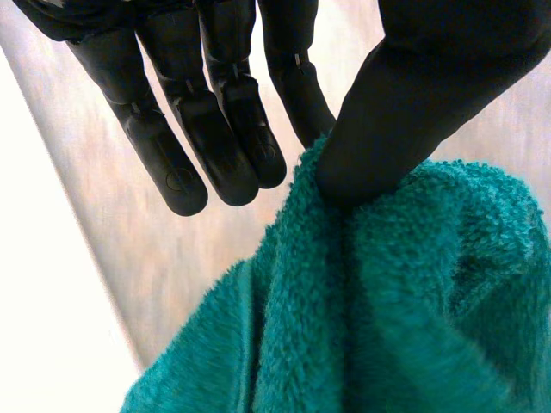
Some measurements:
I'm trying to figure out if the spot at pixel (14,308) or the spot at pixel (48,133) is closer to the camera. Which? Answer: The spot at pixel (14,308).
What's the length of the vector from the spot at pixel (90,334) to the spot at pixel (239,229)? Answer: 0.258 metres.
What is the depth value of the spot at pixel (239,229)? Answer: 0.513 metres.
Okay, the spot at pixel (26,23) versus the spot at pixel (90,334): which one's closer to the camera? Answer: The spot at pixel (90,334).
Can you tell how far the spot at pixel (6,162) is from the camera? Answer: 0.501 metres.
i need the depth for the spot at pixel (3,243) Answer: 0.494 metres.
